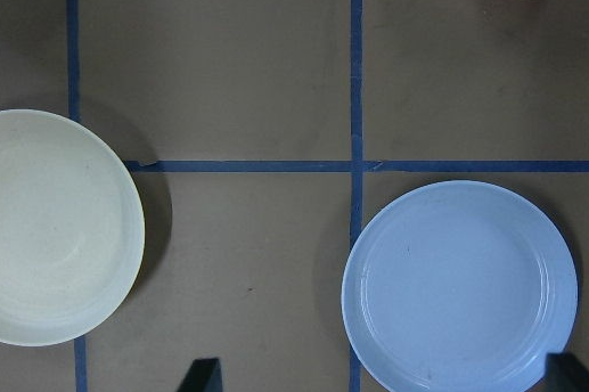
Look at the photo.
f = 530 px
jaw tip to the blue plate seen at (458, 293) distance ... 33.0 cm.
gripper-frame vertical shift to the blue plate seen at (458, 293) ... Down: 7.6 cm.
